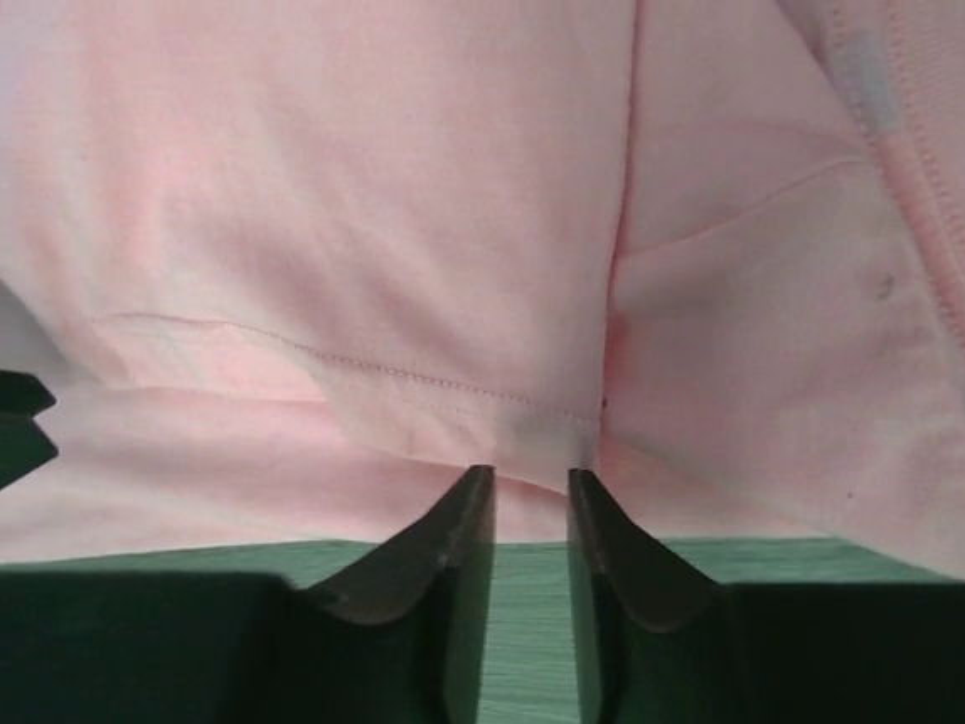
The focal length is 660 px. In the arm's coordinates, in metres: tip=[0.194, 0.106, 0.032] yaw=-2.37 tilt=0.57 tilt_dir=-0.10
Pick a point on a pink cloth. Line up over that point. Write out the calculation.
Pink cloth: pixel (730, 256)
Where the gripper would land: (557, 445)
Gap right in the picture ≈ 0.035 m
Gap up in the picture ≈ 0.051 m
Picture right, in the arm's axes = (cos(yaw), sin(yaw)) = (cos(-2.37), sin(-2.37)) = (-0.717, -0.697)
Picture up, in the arm's axes = (-sin(yaw), cos(yaw)) = (0.697, -0.717)
Move = gap right × picture right + gap up × picture up = 0.035 × (-0.717, -0.697) + 0.051 × (0.697, -0.717) = (0.010, -0.061) m
Target = tip + move = (0.194, 0.106) + (0.010, -0.061) = (0.204, 0.045) m
Distance to move = √(0.010² + (-0.061)²) = 0.062 m
Lined up before moving (within 0.02 m)? 0.062 ≥ 0.02, so no
